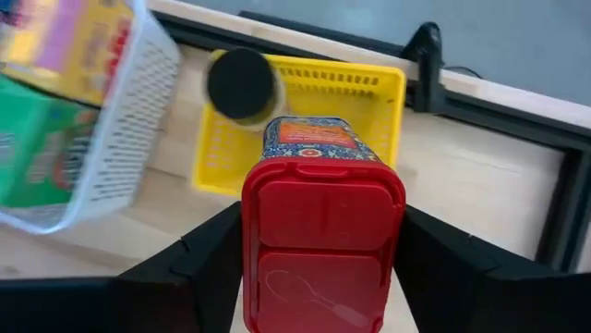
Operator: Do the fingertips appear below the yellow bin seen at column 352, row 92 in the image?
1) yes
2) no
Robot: 1)
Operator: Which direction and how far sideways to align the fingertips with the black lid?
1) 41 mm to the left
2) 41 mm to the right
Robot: 1)
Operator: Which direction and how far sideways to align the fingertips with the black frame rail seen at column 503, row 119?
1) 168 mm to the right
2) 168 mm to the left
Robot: 1)
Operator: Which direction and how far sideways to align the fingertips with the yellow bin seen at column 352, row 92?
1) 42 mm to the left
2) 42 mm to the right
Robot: 2)
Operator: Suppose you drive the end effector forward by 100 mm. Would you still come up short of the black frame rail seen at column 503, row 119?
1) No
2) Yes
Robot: 2)
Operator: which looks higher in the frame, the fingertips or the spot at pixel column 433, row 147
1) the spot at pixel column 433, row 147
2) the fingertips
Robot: 1)
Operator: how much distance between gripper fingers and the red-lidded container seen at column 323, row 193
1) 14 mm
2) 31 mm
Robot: 2)
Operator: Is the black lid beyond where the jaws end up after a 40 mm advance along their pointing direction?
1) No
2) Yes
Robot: 2)
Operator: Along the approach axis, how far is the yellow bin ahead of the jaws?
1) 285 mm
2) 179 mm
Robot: 2)
